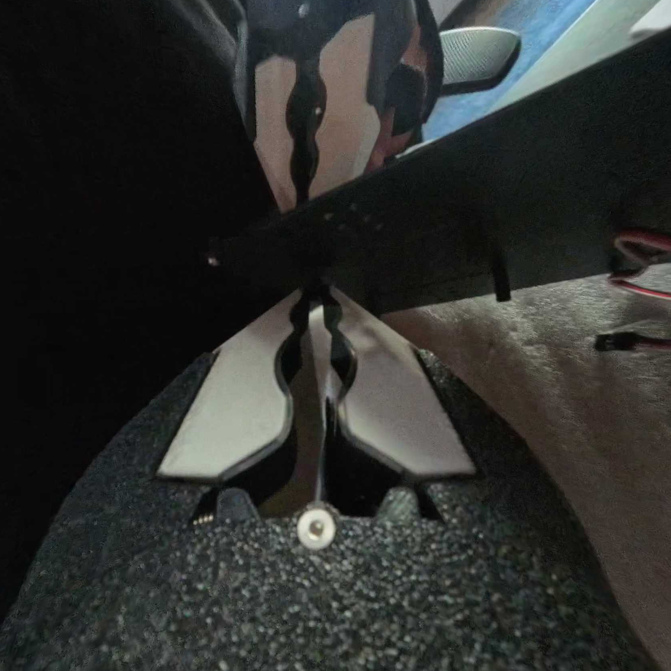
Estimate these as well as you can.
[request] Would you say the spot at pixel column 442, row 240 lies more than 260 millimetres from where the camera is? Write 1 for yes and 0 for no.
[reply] 0
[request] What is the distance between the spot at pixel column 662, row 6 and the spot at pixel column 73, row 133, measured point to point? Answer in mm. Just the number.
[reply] 368
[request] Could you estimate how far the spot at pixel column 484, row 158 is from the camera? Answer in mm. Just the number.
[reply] 80
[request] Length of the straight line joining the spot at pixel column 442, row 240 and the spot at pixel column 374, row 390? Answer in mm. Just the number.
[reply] 65
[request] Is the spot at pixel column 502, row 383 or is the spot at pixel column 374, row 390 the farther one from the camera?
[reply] spot at pixel column 502, row 383
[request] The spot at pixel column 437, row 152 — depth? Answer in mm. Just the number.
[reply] 79
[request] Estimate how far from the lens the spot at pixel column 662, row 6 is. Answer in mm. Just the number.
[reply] 202
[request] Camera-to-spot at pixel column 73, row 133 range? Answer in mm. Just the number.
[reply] 179
